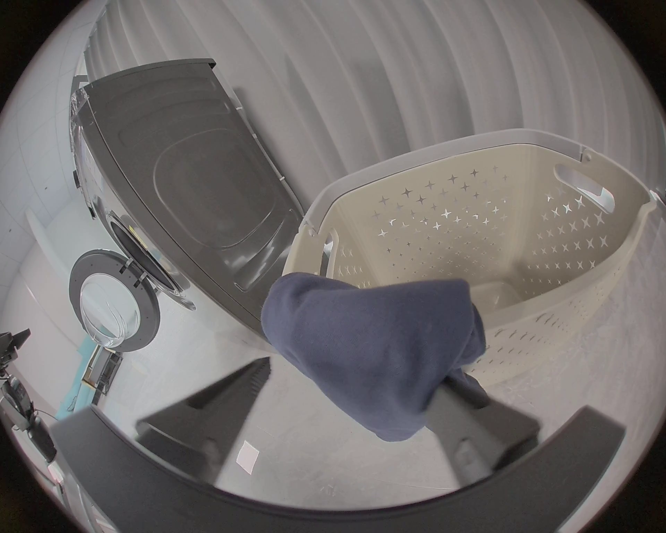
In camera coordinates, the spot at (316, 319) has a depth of 8.3 cm.
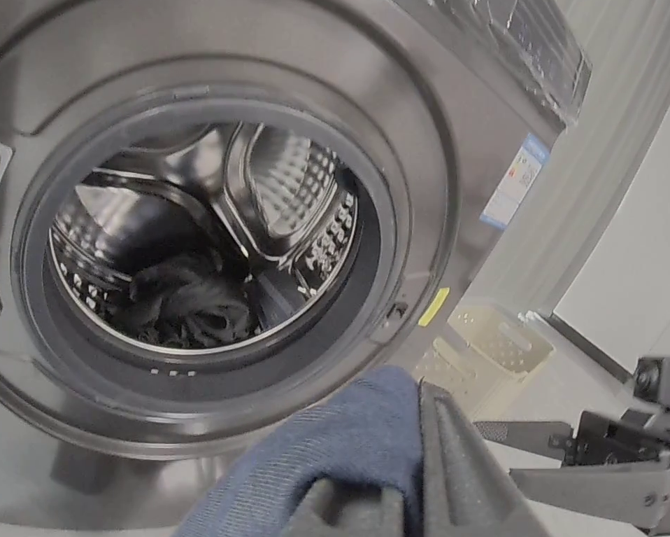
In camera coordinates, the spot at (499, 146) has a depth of 32.2 cm.
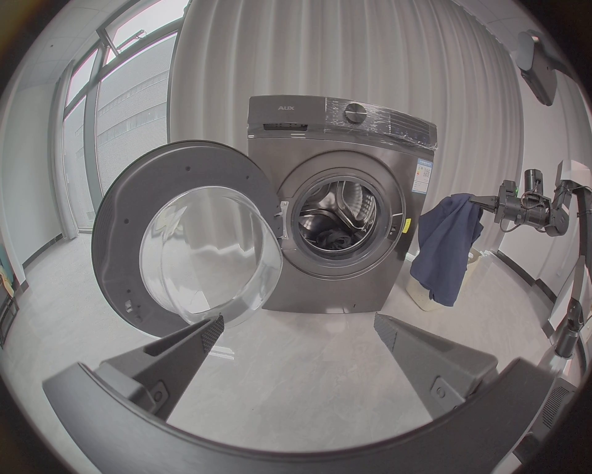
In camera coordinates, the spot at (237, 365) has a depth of 47.6 cm.
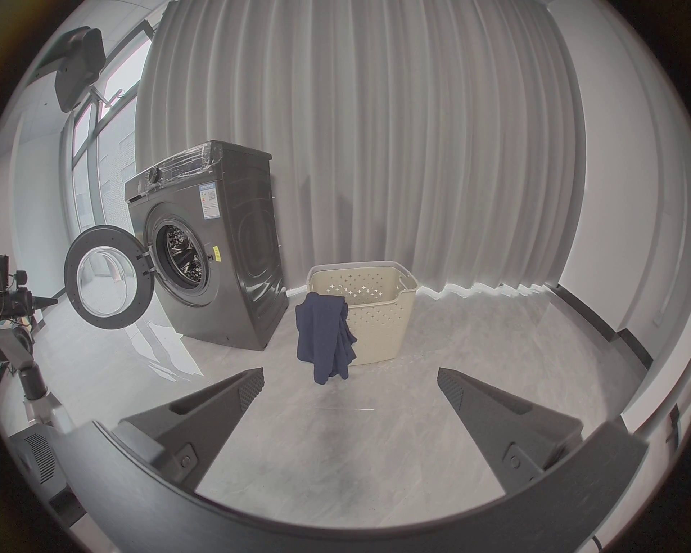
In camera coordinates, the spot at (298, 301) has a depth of 114.8 cm.
